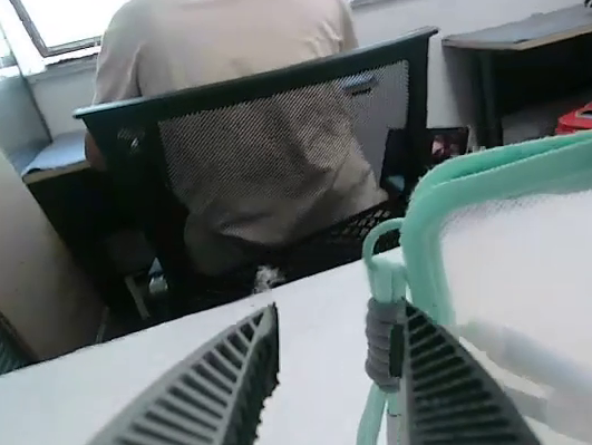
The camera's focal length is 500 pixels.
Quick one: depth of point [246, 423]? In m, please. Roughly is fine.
Estimated at 0.10 metres.
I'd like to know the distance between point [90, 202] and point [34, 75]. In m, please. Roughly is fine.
0.60 metres
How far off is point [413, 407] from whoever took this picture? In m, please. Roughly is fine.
About 0.10 metres.
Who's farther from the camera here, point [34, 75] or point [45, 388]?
Probably point [34, 75].
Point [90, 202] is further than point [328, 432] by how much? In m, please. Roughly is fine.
It's 1.38 metres farther away.
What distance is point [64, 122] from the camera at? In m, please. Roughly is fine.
I'd estimate 2.02 metres.
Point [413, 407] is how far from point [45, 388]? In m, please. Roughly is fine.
My estimate is 0.50 metres.
